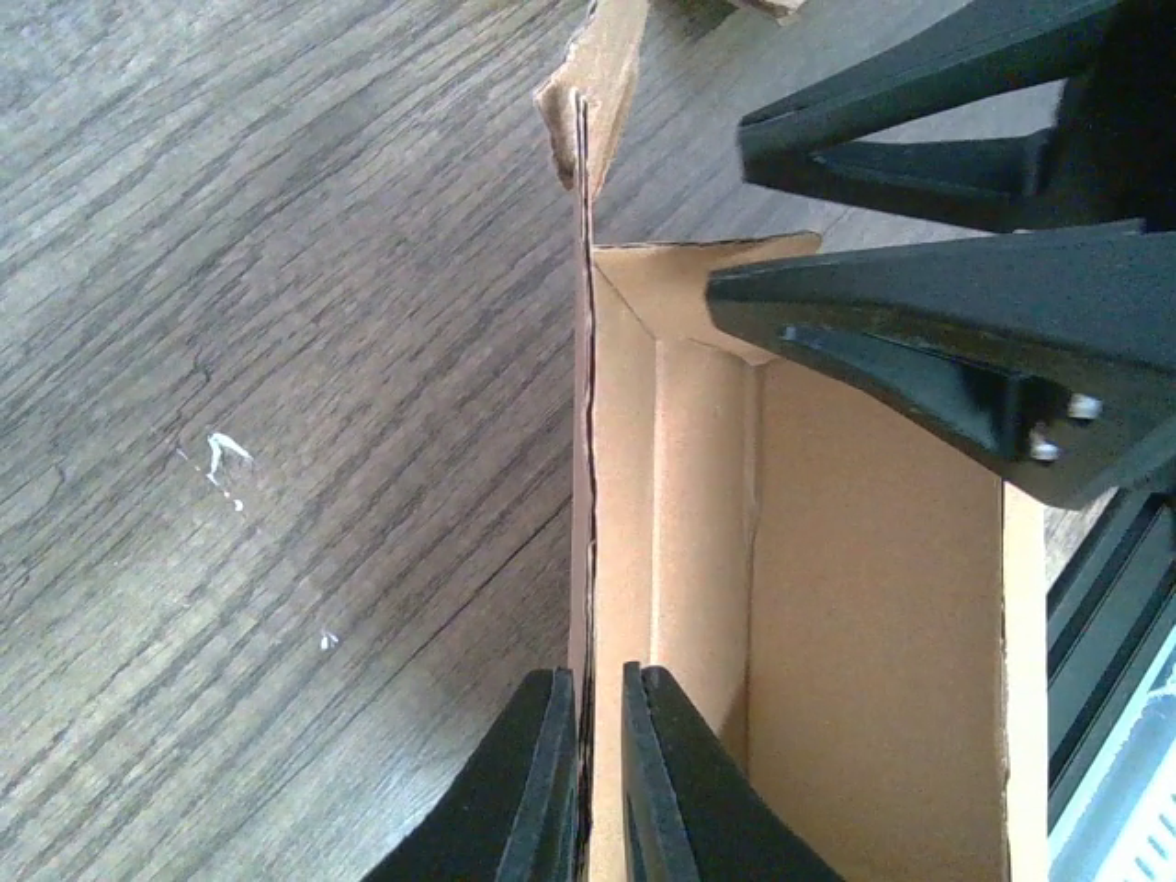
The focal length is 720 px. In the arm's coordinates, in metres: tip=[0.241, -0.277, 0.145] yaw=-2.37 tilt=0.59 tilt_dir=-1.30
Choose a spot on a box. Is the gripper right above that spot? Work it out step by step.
Box: at (831, 577)
Where the gripper would land: (464, 592)
Gap right in the picture ~ 0.097 m
Gap up in the picture ~ 0.006 m
Picture right, in the arm's axes = (cos(yaw), sin(yaw)) = (cos(-2.37), sin(-2.37)) = (-0.717, -0.697)
Picture up, in the arm's axes = (-sin(yaw), cos(yaw)) = (0.697, -0.717)
Move = gap right * picture right + gap up * picture up = 0.097 * (-0.717, -0.697) + 0.006 * (0.697, -0.717) = (-0.065, -0.072) m
Goal = tip + move = (0.241, -0.277) + (-0.065, -0.072) = (0.176, -0.349) m
Distance to move = sqrt((-0.065)**2 + (-0.072)**2) = 0.097 m
Lined up (within 0.02 m)? 0.097 >= 0.02, so no
